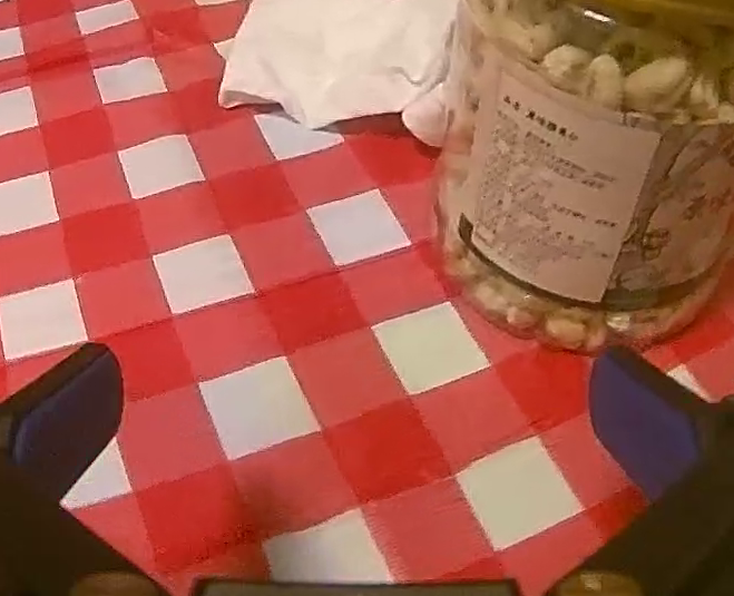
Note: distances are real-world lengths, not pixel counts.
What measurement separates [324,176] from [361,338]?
7.3 centimetres

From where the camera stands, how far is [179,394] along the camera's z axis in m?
0.241

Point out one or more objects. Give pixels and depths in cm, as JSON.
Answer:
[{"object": "white cloth", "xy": [348, 58], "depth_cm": 33.0}, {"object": "checked tablecloth", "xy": [47, 164], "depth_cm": 29.9}]

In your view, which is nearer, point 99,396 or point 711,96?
point 99,396

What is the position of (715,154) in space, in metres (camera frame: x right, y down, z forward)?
(0.088, -0.034, 0.194)

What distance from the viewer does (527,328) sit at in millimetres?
254

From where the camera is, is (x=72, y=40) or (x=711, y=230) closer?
(x=711, y=230)

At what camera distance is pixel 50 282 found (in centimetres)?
26.5

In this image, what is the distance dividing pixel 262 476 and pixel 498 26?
0.442ft

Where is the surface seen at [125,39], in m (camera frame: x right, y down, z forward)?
(-0.109, -0.114, 0.349)

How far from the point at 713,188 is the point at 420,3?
0.571 ft

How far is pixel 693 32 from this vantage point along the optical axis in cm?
17.1

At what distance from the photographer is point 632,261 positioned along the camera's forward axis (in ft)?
0.731

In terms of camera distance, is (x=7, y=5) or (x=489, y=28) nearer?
(x=489, y=28)

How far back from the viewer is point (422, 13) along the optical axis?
32.5cm

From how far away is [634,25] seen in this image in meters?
0.173

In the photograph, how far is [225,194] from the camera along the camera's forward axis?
0.293 meters

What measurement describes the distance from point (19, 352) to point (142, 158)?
94 millimetres
